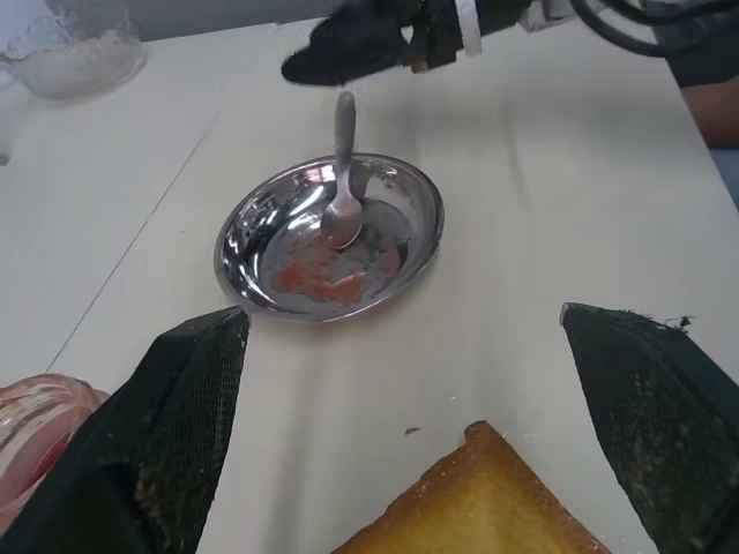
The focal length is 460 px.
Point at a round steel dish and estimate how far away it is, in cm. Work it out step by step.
Pixel: (275, 268)
Endpoints: (220, 281), (439, 194)
Span in the image = √((439 − 220)² + (281 − 194)²) = 236 px
Real span ≈ 13.9 cm
Depth = focal length × real span ÷ span in the image = 460 × 13.9 ÷ 236 = 27.1 cm
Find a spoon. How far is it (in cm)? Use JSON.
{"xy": [342, 216], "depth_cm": 30.1}
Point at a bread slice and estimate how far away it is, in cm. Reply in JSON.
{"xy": [480, 502], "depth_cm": 16.4}
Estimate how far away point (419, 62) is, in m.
0.268
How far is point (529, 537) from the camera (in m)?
0.154
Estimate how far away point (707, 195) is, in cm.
26.4
